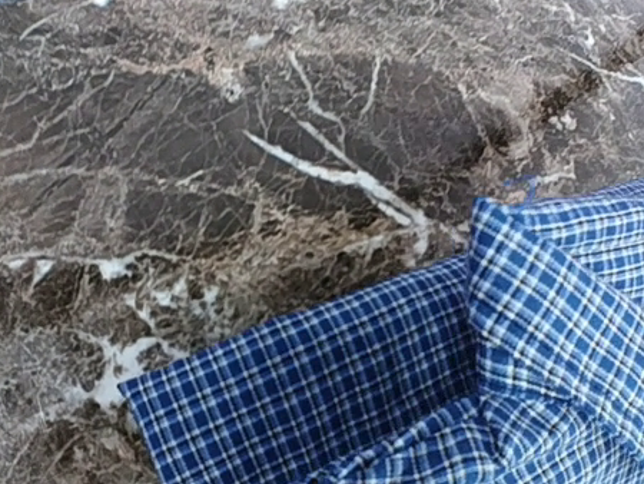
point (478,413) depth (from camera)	11cm.
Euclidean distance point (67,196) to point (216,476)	10cm.
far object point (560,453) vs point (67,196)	Point (67,196).
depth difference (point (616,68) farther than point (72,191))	17cm.
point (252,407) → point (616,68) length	36cm.
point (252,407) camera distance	12cm.
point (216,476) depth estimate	11cm.
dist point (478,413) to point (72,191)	14cm.
